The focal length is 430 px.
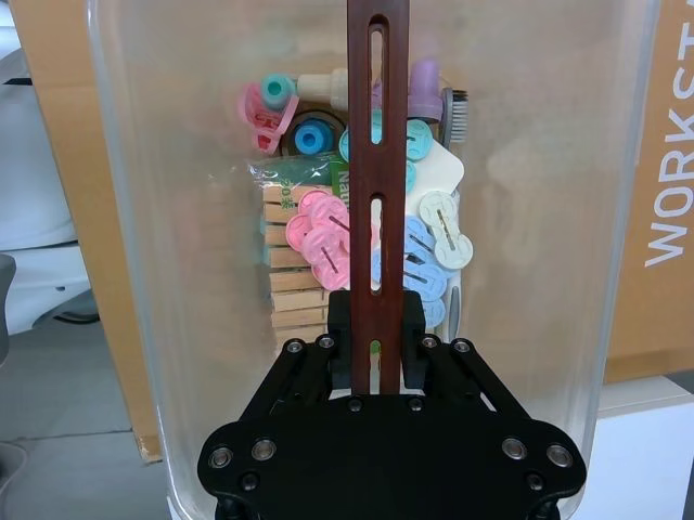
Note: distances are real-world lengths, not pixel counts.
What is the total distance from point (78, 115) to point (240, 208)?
123mm

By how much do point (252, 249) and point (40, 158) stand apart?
258 millimetres

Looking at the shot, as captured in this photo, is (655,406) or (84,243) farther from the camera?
(655,406)

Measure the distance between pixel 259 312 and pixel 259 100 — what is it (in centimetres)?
16.0

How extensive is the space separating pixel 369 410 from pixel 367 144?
0.281 feet

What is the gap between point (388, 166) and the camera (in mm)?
147

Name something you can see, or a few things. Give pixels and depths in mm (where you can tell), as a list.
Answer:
- handle (376, 164): 146 mm
- basket (141, 217)

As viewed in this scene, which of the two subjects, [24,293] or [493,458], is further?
[24,293]

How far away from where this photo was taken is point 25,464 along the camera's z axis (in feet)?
2.969

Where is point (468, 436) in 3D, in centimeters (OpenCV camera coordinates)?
(3.3, 4.7, 11.2)

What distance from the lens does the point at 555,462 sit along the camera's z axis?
0.348ft

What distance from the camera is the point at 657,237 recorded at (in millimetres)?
378

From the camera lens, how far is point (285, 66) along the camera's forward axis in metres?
0.283

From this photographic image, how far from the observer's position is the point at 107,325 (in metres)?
0.334

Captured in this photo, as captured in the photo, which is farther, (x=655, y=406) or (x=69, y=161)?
(x=655, y=406)

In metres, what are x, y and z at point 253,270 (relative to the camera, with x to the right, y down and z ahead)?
(-0.071, 0.007, 0.329)

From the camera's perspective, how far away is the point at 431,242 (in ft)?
0.888

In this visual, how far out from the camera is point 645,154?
350 millimetres
